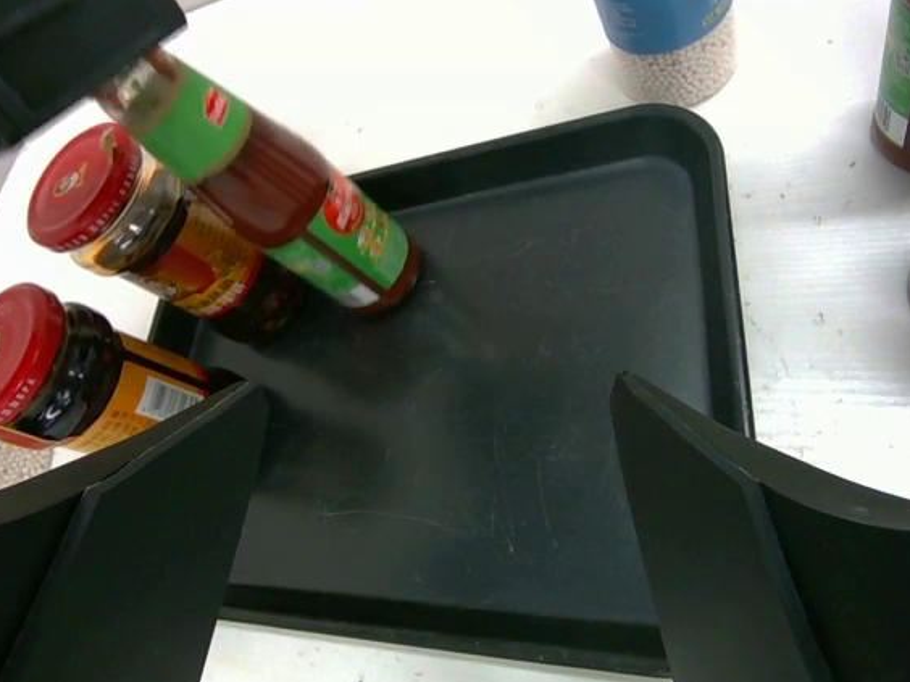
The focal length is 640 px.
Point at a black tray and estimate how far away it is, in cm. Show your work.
Location: (439, 503)
Opposite edges: (428, 158), (483, 653)
Size in pixels = √((483 - 428)² + (653 - 158)²) = 498 px
Actual size ≈ 24.3 cm
Depth = focal length × actual size / size in pixels = 640 × 24.3 / 498 = 31.2 cm
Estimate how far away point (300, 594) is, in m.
0.303
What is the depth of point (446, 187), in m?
0.358
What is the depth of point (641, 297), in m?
0.288
